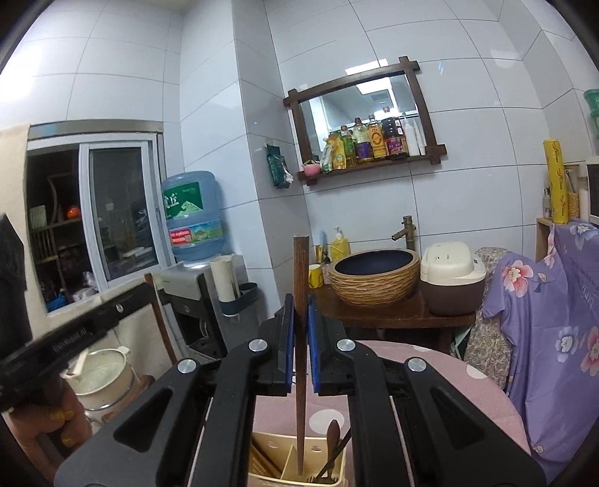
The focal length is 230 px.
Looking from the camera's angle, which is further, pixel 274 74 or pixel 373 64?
pixel 274 74

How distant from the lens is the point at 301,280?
0.11m

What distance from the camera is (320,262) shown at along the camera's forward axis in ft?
4.05

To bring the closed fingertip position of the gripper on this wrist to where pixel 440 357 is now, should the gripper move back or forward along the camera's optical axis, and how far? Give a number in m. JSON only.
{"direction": "forward", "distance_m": 0.323}

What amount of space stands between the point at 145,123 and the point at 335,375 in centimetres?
137.0

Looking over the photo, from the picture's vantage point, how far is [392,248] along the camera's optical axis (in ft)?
3.62

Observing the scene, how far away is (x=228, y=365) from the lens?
0.220ft

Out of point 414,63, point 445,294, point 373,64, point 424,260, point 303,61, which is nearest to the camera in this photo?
point 445,294

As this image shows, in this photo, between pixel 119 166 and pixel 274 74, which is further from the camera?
pixel 274 74

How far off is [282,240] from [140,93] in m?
1.18

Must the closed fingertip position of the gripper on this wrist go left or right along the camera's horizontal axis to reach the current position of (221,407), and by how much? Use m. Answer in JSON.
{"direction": "left", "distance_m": 0.023}

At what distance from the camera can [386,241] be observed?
3.655 feet

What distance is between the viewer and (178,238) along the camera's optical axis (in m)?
0.88

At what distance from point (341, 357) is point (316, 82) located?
138.2 cm

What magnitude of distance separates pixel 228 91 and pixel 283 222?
27.89 inches

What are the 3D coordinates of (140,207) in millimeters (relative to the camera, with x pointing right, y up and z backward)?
(-837, 178, -982)

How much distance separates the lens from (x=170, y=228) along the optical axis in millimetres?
891

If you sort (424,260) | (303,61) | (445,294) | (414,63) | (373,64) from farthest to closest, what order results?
(303,61) > (373,64) > (414,63) > (424,260) > (445,294)

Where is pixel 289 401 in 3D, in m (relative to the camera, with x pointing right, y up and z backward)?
(-0.024, -0.368, -0.440)

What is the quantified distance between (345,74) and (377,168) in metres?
0.56

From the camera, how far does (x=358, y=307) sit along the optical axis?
83.9 cm

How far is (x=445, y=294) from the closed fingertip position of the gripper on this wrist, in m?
0.64

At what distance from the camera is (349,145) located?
1.03 m

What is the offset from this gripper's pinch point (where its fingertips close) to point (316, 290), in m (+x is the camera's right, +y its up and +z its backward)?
(0.077, -0.202, -0.992)

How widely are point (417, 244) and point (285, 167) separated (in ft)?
2.44

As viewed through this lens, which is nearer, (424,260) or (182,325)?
(424,260)

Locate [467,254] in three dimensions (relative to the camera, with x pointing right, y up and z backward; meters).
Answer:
(0.527, -0.040, -0.589)
